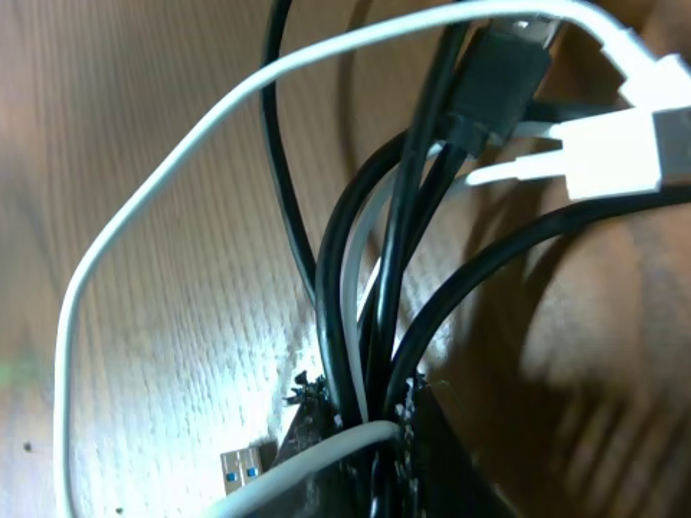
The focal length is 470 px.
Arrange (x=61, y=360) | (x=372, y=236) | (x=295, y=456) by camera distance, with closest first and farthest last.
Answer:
(x=295, y=456), (x=372, y=236), (x=61, y=360)

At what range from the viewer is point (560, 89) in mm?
100

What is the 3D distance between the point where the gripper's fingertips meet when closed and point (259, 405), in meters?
0.050

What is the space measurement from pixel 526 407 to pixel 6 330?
23.4 centimetres

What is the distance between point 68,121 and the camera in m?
0.207

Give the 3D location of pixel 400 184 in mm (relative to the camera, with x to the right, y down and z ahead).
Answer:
(11, -15, 92)

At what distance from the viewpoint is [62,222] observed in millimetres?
203

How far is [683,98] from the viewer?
0.239ft

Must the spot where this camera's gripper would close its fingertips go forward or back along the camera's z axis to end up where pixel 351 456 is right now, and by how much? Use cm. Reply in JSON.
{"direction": "back", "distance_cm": 2.3}

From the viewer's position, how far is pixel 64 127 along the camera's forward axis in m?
0.209

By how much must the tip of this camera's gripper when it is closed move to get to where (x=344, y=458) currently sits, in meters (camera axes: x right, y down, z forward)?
(-0.001, -0.004, -0.024)

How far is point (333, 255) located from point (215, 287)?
0.228ft

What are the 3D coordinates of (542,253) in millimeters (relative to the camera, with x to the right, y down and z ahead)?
(42, -1, 99)

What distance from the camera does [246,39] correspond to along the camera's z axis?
0.151 m

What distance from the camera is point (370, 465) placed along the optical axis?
6.8cm

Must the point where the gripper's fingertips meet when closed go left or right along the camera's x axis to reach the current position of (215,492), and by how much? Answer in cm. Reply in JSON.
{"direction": "left", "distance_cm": 4.1}

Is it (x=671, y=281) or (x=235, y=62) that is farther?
(x=235, y=62)

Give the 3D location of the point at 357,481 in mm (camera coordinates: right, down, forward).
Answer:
(2, 31, 64)

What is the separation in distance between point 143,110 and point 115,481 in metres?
0.138

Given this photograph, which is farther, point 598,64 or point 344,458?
point 598,64

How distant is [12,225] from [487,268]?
23.3 cm

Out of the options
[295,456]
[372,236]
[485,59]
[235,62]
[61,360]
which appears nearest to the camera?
[295,456]

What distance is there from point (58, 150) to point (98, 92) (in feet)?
0.117

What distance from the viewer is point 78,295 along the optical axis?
0.605 ft

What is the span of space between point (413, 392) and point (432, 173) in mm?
44

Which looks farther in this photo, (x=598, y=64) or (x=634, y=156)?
(x=598, y=64)

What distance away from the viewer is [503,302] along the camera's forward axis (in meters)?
0.103
